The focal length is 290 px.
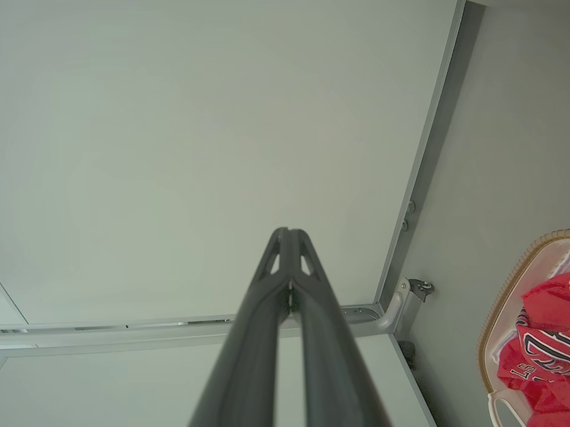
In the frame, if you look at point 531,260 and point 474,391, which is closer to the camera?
point 531,260

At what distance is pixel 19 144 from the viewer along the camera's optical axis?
603mm

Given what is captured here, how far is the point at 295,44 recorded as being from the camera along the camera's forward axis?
0.620 metres

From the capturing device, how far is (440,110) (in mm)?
809

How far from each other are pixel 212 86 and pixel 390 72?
1.279 feet

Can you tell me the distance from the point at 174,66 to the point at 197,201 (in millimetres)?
304

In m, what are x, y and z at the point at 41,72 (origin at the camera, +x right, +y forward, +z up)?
(-0.465, 0.548, 0.271)

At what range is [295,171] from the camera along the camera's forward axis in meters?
0.759

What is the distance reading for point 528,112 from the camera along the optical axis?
0.548 m

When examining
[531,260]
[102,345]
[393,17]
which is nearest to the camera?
[531,260]

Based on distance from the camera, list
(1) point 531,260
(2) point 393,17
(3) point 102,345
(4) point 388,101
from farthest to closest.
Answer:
(3) point 102,345 → (4) point 388,101 → (2) point 393,17 → (1) point 531,260

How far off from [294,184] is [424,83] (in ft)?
1.240

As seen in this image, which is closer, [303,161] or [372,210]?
[303,161]

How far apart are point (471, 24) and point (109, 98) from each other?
809 mm

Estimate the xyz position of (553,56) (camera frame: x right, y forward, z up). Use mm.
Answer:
(455, 494, 267)

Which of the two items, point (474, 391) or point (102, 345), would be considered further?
point (102, 345)

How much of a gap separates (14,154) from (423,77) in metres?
0.917

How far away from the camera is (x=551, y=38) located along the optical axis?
19.55 inches

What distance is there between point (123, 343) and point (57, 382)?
0.188 meters

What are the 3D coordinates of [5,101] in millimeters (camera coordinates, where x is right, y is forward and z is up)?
(-554, 559, 225)

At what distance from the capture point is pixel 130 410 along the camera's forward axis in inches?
27.07

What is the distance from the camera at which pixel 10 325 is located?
2.769ft

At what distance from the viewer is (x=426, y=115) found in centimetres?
72.4
